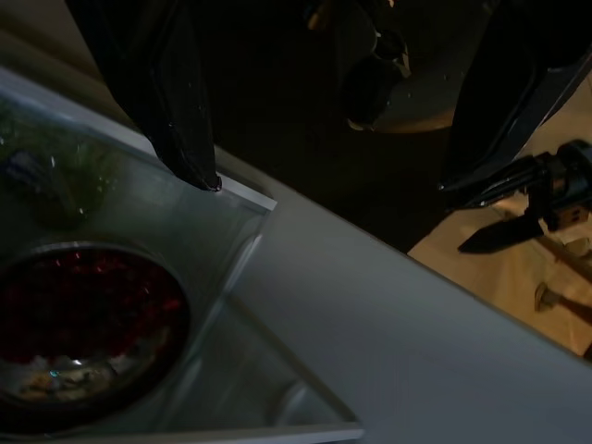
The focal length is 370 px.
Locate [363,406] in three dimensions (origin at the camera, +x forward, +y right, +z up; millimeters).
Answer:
(317, 57, -154)

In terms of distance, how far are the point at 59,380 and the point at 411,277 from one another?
323 mm

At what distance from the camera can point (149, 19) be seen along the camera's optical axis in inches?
2.53

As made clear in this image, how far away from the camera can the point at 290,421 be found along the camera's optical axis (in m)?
0.35

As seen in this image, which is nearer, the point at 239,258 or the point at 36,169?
the point at 36,169

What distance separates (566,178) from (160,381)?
0.40 meters

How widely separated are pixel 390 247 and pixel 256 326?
0.594ft

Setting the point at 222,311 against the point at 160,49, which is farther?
the point at 222,311

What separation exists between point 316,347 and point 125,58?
340mm

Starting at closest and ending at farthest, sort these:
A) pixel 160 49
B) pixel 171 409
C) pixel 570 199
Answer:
pixel 160 49
pixel 570 199
pixel 171 409

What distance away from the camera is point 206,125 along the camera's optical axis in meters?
0.10

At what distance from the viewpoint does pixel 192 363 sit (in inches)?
17.59

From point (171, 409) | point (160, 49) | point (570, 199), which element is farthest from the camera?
point (171, 409)

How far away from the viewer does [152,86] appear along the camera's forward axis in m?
0.07

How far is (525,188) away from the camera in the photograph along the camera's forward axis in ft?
0.99

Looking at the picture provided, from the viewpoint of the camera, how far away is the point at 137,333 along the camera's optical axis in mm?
355

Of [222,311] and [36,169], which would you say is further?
[222,311]

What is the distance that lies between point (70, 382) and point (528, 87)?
0.39 m

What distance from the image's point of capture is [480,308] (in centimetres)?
28.2

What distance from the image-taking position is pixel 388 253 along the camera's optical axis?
1.130 ft

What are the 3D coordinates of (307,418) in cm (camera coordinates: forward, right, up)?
(34.5, 1.0, -17.9)

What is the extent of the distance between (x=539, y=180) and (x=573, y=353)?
0.429ft

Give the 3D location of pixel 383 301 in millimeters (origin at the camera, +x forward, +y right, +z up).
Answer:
(336, 79, -65)
